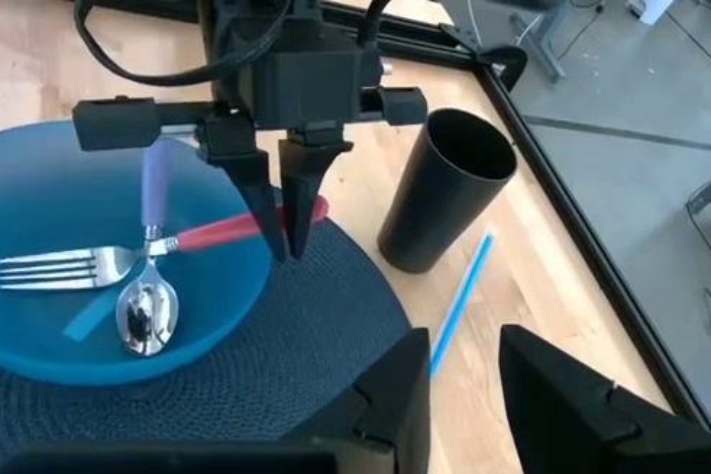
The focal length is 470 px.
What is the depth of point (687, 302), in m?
2.04
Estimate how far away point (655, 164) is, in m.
2.71
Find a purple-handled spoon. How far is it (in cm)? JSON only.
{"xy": [146, 303], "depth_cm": 28.4}
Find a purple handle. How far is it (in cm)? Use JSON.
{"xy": [157, 165], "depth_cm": 29.7}
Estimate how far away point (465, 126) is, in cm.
37.2
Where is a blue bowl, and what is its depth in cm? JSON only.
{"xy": [44, 194], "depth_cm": 28.3}
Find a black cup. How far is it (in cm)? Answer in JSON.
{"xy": [459, 173], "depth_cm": 31.8}
